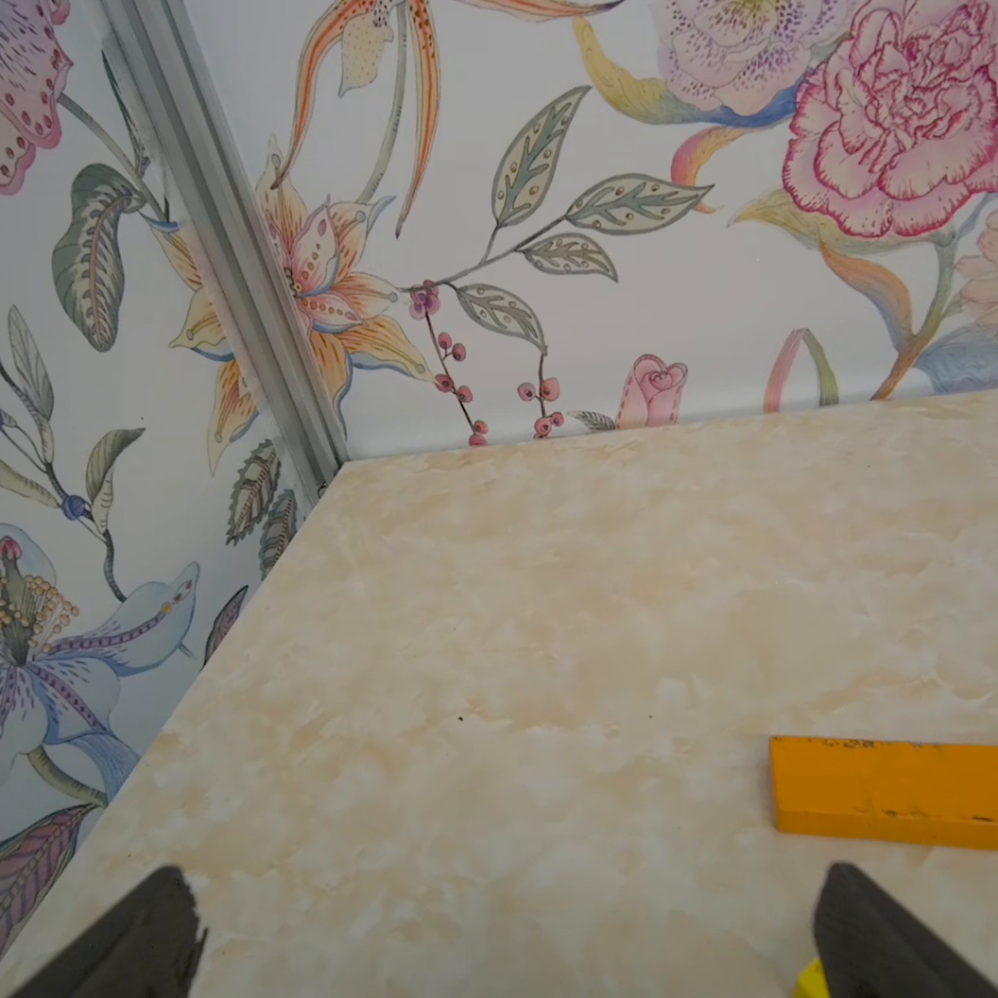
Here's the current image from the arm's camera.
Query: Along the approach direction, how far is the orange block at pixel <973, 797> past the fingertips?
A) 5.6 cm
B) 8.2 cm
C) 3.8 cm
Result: B
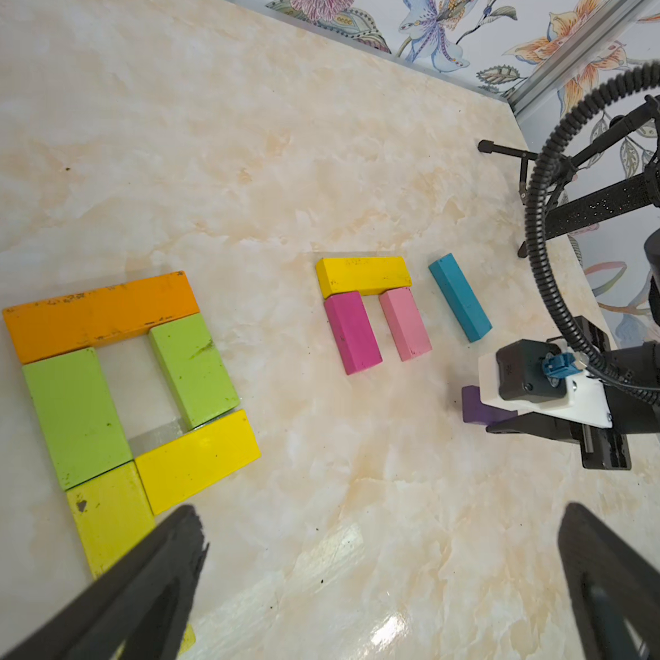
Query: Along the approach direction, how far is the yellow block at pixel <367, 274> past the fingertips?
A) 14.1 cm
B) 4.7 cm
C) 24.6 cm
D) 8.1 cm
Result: C
